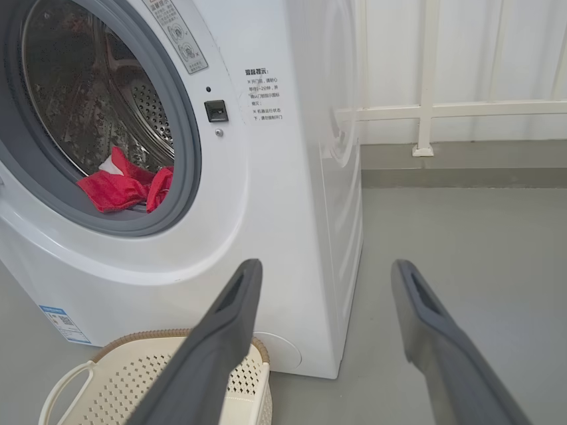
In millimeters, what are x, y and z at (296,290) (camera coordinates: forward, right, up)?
(402, 16, -98)

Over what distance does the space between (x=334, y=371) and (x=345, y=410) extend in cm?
5.7

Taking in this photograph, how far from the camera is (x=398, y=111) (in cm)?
88.6

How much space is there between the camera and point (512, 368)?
0.456 m

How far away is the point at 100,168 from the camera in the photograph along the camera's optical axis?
52.3 cm

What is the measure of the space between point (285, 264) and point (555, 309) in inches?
20.14

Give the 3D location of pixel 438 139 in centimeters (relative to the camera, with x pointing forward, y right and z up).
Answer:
(95.3, 47.3, 22.2)

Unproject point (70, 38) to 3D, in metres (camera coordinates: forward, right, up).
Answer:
(0.548, -0.343, 0.282)

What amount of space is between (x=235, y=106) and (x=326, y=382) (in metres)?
0.428

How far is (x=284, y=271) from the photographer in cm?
39.0

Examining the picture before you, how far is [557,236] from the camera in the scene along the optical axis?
67.0 cm

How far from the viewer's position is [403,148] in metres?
0.958

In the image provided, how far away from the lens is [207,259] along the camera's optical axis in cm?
44.1

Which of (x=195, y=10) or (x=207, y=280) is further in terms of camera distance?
(x=207, y=280)

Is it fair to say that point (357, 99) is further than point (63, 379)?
Yes

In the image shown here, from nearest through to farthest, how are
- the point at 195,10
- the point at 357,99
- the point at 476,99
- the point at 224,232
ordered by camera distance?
the point at 195,10 < the point at 224,232 < the point at 357,99 < the point at 476,99

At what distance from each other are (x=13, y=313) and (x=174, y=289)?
60.6 cm

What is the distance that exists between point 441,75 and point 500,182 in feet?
1.102

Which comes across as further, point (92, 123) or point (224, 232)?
point (92, 123)

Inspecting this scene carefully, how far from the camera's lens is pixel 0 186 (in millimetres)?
487

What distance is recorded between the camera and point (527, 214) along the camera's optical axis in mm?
740

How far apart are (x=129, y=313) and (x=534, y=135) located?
43.62 inches

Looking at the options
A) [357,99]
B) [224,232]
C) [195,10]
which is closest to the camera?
[195,10]
